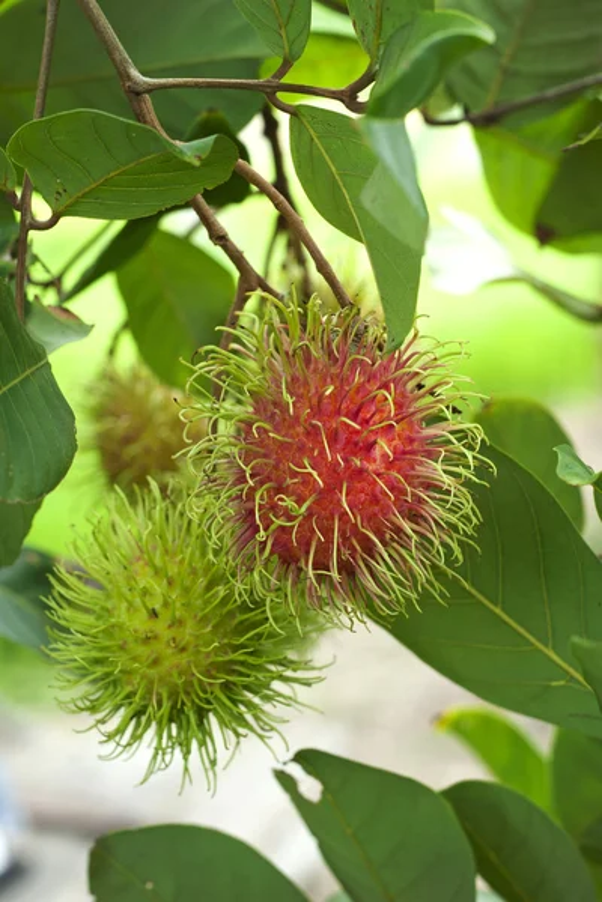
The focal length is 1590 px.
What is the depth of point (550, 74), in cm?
40.9
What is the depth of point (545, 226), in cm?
44.7
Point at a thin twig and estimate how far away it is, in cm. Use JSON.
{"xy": [288, 196], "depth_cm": 37.2}
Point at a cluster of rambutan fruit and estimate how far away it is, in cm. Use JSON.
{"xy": [258, 523], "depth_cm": 31.2}
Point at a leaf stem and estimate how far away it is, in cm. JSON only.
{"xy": [255, 84], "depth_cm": 29.2}
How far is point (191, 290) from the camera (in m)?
0.436
